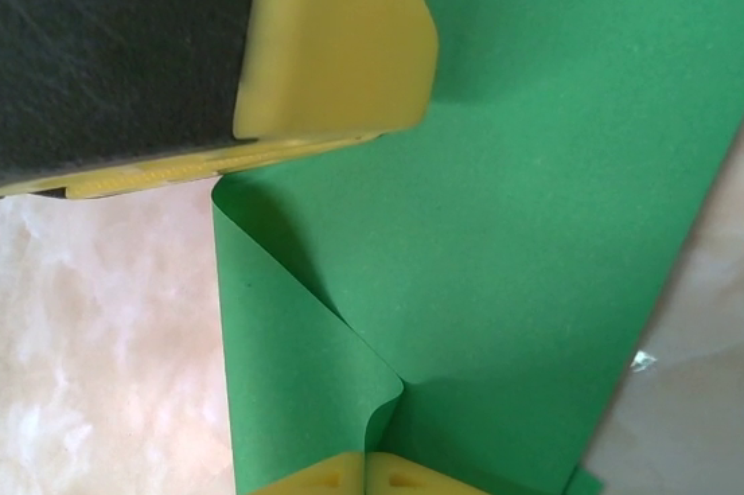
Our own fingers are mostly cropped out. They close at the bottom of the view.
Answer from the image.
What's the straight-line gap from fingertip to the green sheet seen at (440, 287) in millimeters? 36 millimetres
